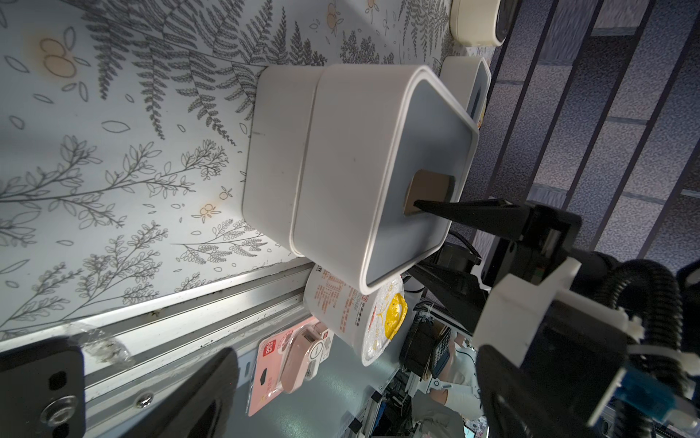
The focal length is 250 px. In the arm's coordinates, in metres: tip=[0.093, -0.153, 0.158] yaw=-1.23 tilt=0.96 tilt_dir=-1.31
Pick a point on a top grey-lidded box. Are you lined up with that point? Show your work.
Top grey-lidded box: pixel (351, 170)
Going straight down, the gripper lands at: (181, 231)
Error right in the image ~ 0.056 m
Error up in the image ~ 0.045 m
Image right, in the arm's axes = (cos(yaw), sin(yaw)) = (cos(-1.23), sin(-1.23)) = (0.334, -0.942)
Image up, in the arm's axes = (-sin(yaw), cos(yaw)) = (0.942, 0.334)
Move = error right * image right + error up * image up = 0.056 * (0.334, -0.942) + 0.045 * (0.942, 0.334) = (0.061, -0.038) m
New position = tip + move = (0.093, -0.153) + (0.061, -0.038) = (0.154, -0.191) m
Length of the move = sqrt(0.061**2 + (-0.038)**2) = 0.072 m
Lined up (within 0.02 m)? 0.072 >= 0.02, so no
